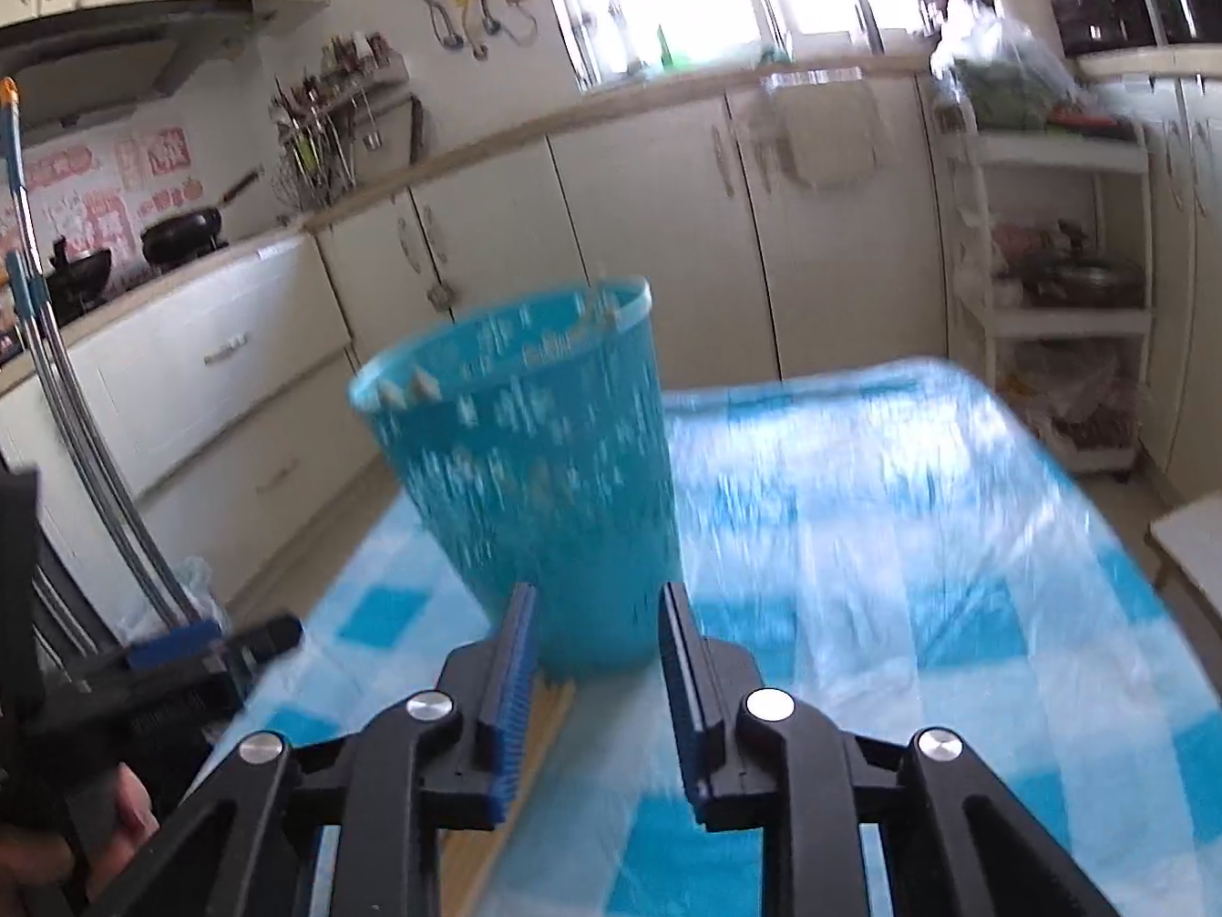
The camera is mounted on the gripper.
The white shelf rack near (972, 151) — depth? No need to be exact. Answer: 58 cm
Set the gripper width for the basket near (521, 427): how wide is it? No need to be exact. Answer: 10 cm
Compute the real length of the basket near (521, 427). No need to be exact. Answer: 19 cm
